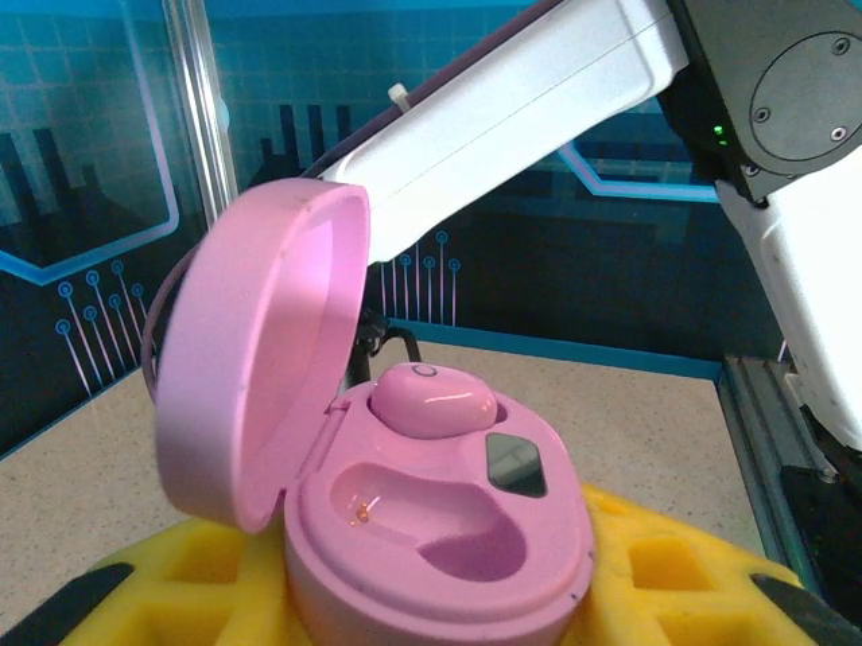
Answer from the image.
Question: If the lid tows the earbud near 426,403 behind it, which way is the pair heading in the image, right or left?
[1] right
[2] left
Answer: [2]

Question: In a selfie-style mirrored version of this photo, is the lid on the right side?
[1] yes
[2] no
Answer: [1]

